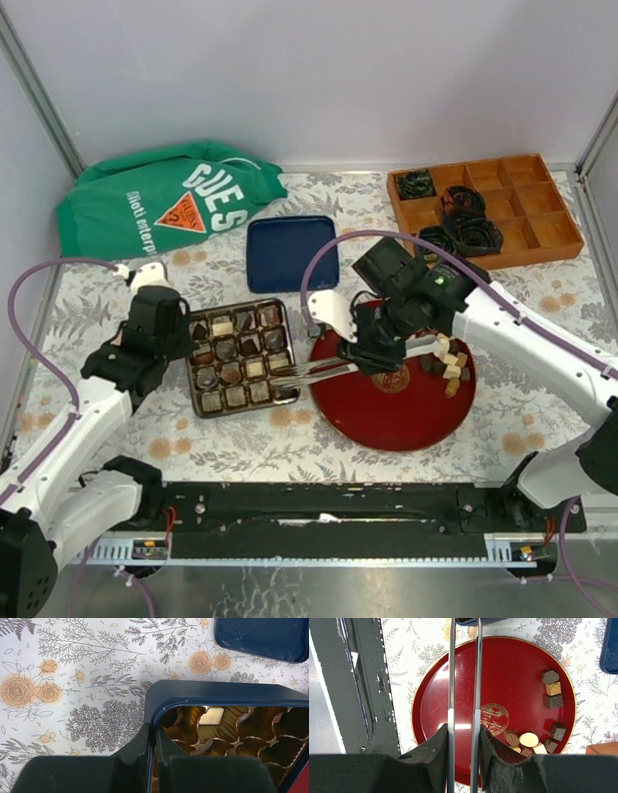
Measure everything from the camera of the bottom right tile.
Are my fingertips within 10 centimeters of the chocolate at (553, 700)?

no

Are my fingertips within 42 centimeters of the red plate at (513, 665)?

yes

Are my fingertips within 7 centimeters of the gold-brown emblem at (494, 718)?

no

